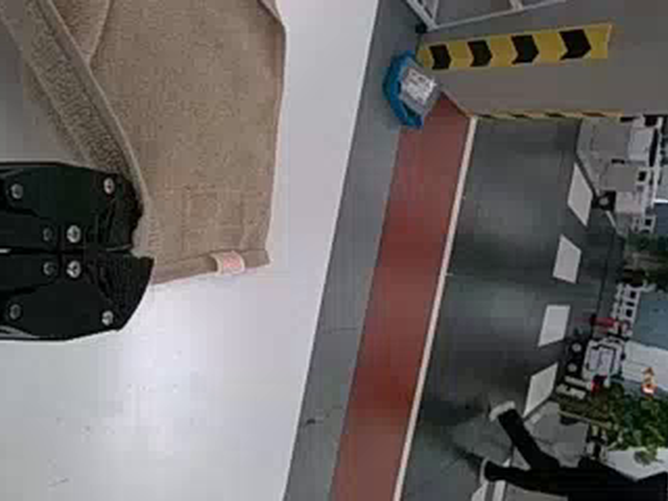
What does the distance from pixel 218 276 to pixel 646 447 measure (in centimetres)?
892.9

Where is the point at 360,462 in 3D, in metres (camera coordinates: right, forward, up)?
(0.136, 2.468, -1.150)

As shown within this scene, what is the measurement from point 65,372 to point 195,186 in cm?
16.3

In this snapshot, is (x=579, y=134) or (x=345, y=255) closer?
(x=345, y=255)

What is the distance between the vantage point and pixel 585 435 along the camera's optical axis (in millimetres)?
8428

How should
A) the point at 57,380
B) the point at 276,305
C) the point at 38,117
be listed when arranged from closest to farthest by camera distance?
the point at 38,117
the point at 57,380
the point at 276,305

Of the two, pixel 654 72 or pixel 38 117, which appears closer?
pixel 38 117

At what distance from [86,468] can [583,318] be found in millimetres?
9835

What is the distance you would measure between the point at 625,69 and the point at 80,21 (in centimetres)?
225.3

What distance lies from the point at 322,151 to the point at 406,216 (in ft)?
6.53

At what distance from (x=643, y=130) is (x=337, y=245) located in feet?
21.52

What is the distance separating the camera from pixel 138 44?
0.30 meters

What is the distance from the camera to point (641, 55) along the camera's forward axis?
1.82m

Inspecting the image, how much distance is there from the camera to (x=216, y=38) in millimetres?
343

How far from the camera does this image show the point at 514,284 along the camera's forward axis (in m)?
4.49

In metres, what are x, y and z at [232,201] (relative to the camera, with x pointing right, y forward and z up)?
(-0.088, 0.386, 0.042)

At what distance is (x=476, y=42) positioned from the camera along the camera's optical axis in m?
2.07

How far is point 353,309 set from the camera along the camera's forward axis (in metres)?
2.16

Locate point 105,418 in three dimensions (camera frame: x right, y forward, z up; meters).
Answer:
(-0.170, 0.325, -0.125)

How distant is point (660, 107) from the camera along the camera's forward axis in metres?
2.23

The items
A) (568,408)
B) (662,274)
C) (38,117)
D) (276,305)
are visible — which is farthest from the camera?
(662,274)

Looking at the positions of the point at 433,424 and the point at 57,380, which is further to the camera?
the point at 433,424

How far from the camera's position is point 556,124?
474.7 cm
